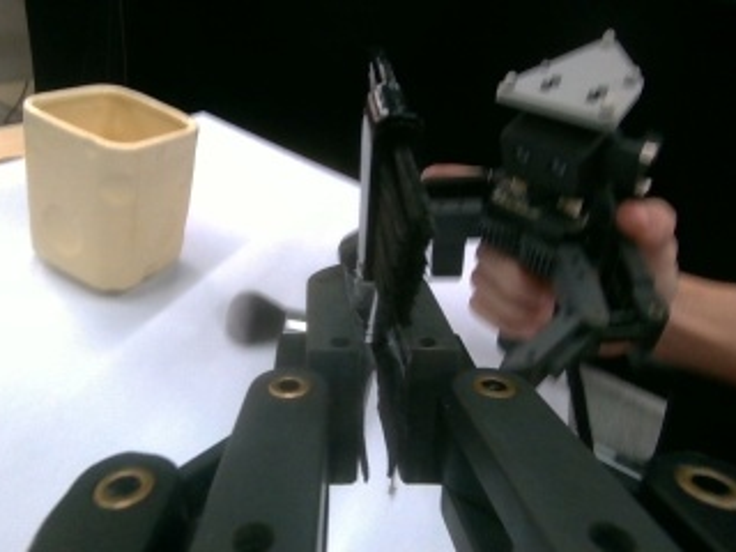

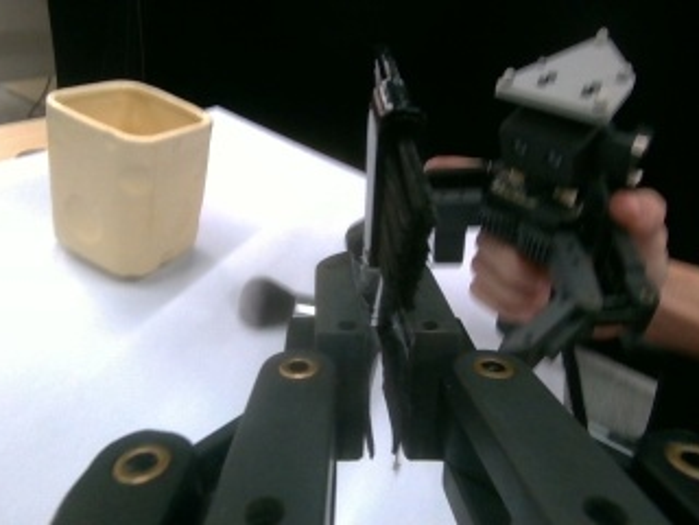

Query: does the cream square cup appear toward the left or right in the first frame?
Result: left
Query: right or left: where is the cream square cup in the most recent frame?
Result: left
